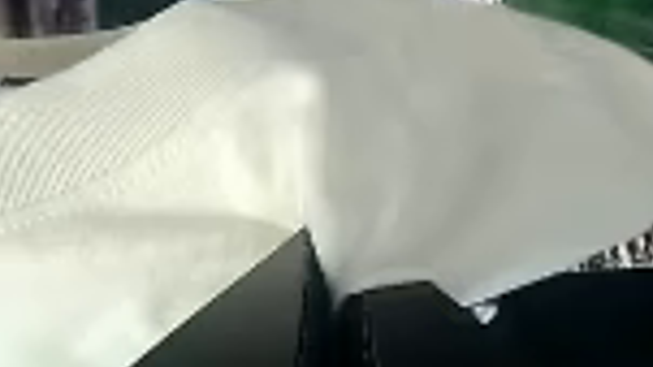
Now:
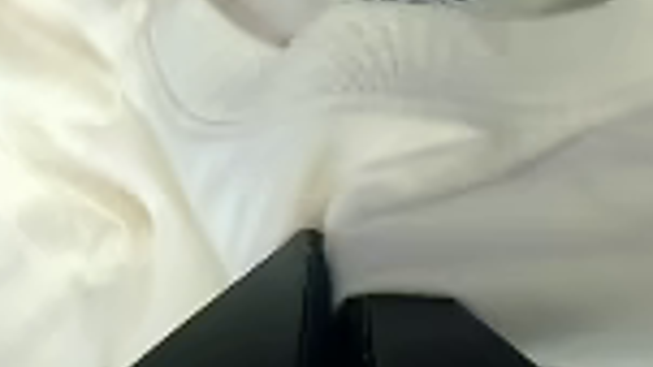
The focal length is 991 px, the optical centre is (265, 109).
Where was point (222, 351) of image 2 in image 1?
on the gripper
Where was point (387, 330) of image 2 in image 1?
on the gripper
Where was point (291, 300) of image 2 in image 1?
on the gripper
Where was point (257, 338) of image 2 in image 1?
on the gripper
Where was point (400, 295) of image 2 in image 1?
on the gripper
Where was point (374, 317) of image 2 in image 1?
on the gripper
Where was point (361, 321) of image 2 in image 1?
on the gripper
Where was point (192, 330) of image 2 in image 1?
on the gripper
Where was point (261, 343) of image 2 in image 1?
on the gripper
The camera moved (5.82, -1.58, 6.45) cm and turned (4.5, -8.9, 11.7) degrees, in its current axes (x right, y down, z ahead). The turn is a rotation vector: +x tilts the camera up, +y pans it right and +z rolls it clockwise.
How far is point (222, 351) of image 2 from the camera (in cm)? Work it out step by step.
Match in image 1: it moves with the camera, so can't triangulate
Depth by eye ≈ 11.3 cm
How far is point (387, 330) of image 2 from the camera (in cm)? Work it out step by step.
Match in image 1: it moves with the camera, so can't triangulate
Depth by eye ≈ 12.2 cm
